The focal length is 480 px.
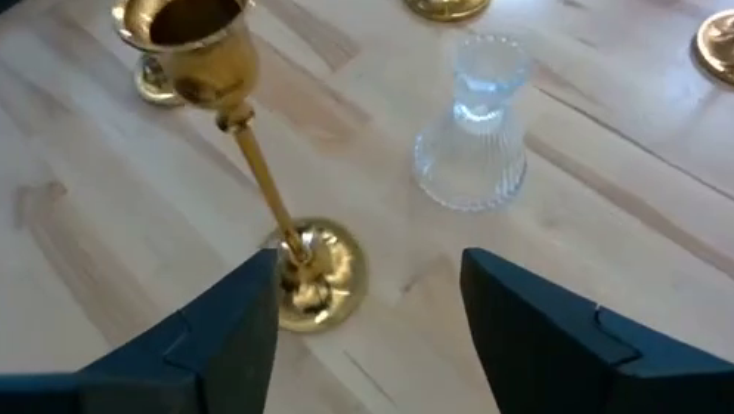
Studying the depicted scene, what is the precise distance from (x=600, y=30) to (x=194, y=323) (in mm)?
363

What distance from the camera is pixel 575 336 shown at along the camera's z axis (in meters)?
0.070

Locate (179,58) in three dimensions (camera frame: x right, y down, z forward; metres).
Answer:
(-0.042, -0.033, 0.103)

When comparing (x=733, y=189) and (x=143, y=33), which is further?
(x=733, y=189)

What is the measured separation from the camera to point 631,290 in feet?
0.858

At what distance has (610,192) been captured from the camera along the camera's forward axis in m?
0.287

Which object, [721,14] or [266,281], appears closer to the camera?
[266,281]

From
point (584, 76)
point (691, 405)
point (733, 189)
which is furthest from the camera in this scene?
point (584, 76)

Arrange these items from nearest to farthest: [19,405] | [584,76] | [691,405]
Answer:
[19,405]
[691,405]
[584,76]

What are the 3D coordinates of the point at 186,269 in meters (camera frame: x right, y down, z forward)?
(-0.106, 0.037, 0.277)

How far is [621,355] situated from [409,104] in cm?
27.4

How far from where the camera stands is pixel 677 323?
253 millimetres

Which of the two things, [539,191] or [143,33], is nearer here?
[143,33]

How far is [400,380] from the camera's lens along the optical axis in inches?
9.67

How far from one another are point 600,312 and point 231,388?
5.7 cm

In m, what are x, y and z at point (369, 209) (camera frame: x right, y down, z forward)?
(0.001, 0.001, 0.290)

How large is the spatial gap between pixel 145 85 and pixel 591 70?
31.1 cm

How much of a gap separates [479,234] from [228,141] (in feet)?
0.565

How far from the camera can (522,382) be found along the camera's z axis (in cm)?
8.4

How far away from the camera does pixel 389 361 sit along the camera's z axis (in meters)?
0.250

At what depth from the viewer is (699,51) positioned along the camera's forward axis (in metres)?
0.325

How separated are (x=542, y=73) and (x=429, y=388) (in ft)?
0.716

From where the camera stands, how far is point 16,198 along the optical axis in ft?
1.003
